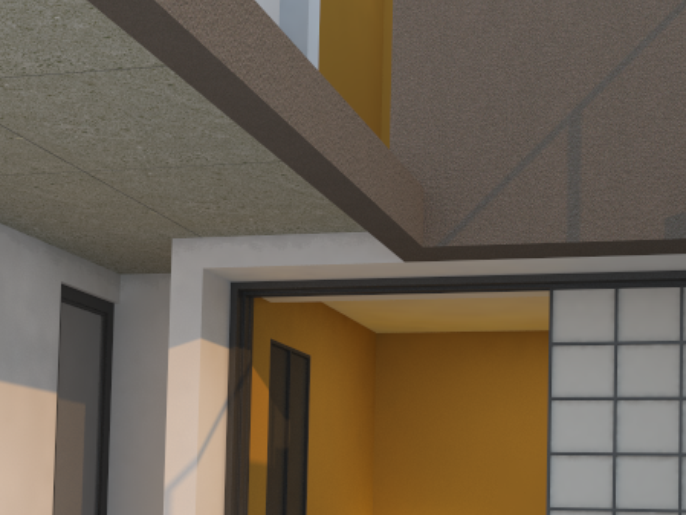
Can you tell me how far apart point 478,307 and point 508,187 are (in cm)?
259

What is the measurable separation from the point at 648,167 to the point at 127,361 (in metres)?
3.13

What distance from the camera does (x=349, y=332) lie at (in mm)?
8791

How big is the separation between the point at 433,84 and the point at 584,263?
1.04m

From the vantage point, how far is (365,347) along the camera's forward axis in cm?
917

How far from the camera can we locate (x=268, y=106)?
4002mm

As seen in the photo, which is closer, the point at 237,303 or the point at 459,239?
the point at 459,239

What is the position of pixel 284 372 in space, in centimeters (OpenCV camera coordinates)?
(-33, 64, 760)

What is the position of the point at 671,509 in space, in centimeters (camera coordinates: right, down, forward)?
(151, 115, 605)

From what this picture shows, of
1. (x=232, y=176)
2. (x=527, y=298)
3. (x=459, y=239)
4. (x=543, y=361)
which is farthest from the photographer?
(x=543, y=361)

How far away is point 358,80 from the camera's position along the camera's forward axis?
9.19 m

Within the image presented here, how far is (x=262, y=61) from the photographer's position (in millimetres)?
3952

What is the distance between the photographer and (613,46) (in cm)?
578

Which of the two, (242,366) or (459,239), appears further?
(242,366)

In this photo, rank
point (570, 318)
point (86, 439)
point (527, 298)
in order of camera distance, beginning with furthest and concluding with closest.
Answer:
1. point (527, 298)
2. point (86, 439)
3. point (570, 318)

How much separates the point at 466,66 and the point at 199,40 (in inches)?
103

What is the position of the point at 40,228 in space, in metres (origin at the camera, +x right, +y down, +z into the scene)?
(-1.40, -0.13, 6.39)

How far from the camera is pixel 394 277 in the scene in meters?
6.54

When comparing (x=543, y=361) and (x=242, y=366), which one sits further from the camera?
(x=543, y=361)

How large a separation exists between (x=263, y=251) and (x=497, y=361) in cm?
322

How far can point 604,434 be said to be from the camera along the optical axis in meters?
6.22

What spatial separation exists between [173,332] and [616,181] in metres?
2.19

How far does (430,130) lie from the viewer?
234 inches
